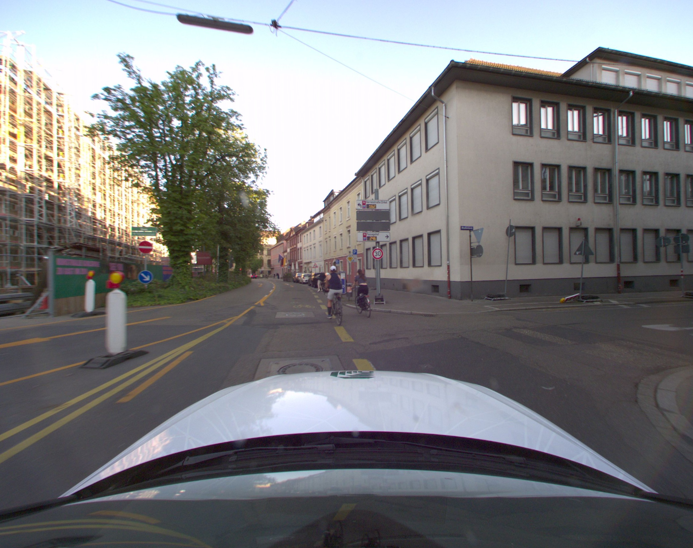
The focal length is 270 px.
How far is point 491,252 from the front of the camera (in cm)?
1376

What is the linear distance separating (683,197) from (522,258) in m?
12.4

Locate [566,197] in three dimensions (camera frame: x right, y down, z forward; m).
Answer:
(12.31, -4.20, 14.65)

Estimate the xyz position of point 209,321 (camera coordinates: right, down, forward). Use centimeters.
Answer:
(-422, 143, 821)

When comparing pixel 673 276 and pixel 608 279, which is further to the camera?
pixel 673 276

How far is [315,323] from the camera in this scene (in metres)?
7.94

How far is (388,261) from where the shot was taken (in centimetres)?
2159

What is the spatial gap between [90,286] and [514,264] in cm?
1847

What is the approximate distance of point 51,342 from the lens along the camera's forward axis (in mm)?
5785

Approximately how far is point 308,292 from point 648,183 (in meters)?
23.4

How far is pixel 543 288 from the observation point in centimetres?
1439

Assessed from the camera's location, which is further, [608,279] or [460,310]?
[608,279]

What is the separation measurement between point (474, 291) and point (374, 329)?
28.9 ft

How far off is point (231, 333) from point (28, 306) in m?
9.99

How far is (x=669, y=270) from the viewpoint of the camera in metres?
16.2

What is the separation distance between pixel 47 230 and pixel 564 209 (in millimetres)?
40168

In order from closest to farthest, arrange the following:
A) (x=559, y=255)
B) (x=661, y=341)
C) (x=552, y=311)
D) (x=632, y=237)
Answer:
(x=661, y=341) < (x=552, y=311) < (x=559, y=255) < (x=632, y=237)

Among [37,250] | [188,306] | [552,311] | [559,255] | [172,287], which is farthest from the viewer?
[37,250]

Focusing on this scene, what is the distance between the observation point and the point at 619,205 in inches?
601

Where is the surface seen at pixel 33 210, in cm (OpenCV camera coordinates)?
(-2955, -591, 2521)

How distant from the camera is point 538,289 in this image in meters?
14.3

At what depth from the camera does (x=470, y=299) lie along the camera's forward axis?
13.3 meters

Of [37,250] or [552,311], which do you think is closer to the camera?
[552,311]
